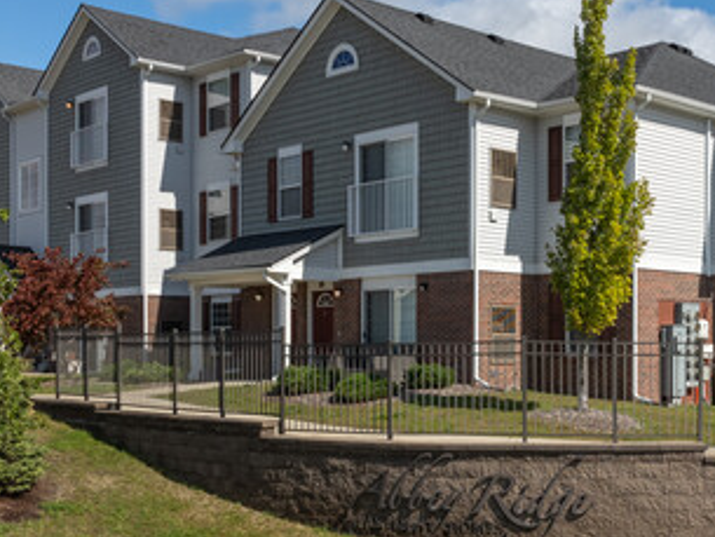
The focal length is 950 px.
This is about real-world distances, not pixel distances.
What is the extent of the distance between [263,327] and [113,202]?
9019 millimetres

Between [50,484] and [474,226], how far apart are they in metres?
9.96

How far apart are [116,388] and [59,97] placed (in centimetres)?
1993

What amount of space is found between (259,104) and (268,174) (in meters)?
1.86

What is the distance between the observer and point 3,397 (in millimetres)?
11642

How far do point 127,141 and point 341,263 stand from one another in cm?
1126

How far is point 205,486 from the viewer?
15.2 meters

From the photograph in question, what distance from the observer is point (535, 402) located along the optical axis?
16.7 metres

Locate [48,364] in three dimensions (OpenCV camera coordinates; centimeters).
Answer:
(-998, 322, 3282)

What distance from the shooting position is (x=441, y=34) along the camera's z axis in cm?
2420

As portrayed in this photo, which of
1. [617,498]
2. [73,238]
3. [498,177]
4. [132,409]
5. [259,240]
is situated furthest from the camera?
[73,238]

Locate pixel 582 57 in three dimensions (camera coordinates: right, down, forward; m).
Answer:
(4.03, -3.77, 17.04)

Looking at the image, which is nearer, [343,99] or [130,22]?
[343,99]

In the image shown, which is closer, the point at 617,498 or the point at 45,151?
the point at 617,498

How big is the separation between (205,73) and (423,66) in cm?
1132

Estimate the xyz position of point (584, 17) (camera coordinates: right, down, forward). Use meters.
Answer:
(4.00, -4.40, 16.81)

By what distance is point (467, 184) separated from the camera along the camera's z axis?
20.9 m

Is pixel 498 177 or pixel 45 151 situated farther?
pixel 45 151

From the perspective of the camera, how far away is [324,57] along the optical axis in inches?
986

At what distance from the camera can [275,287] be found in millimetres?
23447

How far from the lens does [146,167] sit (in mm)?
31189

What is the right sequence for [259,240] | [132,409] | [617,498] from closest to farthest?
[617,498] < [132,409] < [259,240]

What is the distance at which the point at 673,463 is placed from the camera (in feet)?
38.5
